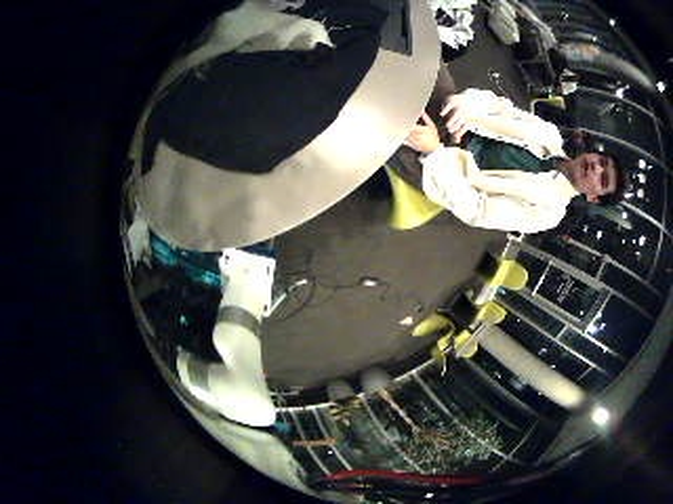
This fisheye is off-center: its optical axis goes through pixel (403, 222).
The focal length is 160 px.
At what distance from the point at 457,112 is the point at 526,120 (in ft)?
0.949

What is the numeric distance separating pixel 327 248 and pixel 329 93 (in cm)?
104.9

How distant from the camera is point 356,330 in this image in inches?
58.82

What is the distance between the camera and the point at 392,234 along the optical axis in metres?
1.332

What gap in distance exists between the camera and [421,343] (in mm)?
2519

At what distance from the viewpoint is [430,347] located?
2.834 m

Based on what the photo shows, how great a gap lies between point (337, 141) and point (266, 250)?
315 millimetres

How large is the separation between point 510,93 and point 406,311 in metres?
3.234

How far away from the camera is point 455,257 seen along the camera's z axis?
6.544 feet

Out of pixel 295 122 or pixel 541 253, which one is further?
pixel 541 253

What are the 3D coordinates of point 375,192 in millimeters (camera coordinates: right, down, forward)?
(-205, -218, 1128)

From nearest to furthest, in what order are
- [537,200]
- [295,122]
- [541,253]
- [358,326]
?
[295,122], [537,200], [358,326], [541,253]

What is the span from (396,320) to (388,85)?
2.172 meters

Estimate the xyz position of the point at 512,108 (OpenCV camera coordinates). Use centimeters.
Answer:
(43.5, -45.7, 46.0)

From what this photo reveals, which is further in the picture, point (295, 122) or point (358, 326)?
point (358, 326)

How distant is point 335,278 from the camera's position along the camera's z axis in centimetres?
117.0

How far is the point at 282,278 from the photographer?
0.923 metres

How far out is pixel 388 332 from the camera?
1.810m

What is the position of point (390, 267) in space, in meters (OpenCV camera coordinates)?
(-0.125, 0.429, 1.442)

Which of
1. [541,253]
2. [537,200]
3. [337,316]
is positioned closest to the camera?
[537,200]

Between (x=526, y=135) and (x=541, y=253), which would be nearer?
(x=526, y=135)

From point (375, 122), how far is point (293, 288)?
1.286 m

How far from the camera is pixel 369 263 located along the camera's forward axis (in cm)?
130.1
